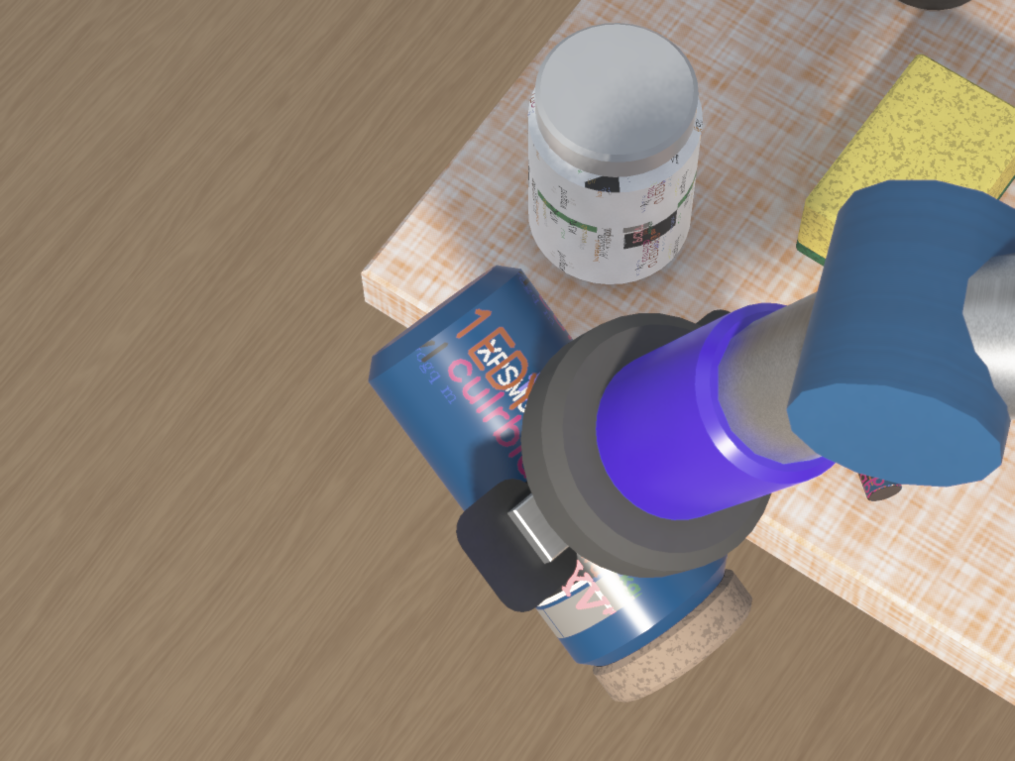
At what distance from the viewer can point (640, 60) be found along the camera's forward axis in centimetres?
89.1

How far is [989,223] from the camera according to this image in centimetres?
58.6

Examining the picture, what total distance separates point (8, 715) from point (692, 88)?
1.091m

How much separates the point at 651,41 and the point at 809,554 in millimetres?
208

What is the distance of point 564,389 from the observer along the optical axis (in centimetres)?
71.9

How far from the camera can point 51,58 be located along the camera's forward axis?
6.767 ft

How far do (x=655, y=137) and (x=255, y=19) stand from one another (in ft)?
4.115

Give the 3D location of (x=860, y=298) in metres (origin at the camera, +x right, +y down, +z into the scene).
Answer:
(0.087, -0.020, 0.581)

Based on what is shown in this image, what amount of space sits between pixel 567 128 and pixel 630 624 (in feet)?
0.667

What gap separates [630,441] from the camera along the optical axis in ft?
2.280

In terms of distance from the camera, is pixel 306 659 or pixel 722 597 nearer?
pixel 722 597

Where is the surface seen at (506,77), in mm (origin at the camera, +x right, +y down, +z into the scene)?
(-1, -263, 2050)

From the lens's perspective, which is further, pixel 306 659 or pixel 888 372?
pixel 306 659

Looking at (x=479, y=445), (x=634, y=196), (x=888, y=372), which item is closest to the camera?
(x=888, y=372)

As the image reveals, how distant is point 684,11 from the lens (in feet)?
3.347

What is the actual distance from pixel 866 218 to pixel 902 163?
35.5cm

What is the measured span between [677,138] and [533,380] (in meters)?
0.150

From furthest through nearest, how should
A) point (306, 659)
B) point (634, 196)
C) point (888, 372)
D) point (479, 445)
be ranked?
1. point (306, 659)
2. point (634, 196)
3. point (479, 445)
4. point (888, 372)

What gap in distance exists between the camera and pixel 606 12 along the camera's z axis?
102.0 cm

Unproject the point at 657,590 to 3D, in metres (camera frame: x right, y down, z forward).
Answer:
(0.049, 0.069, 0.774)

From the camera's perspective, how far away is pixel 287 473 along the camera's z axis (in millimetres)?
1892

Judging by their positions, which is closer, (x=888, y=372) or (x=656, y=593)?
(x=888, y=372)

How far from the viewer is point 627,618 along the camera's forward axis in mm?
775
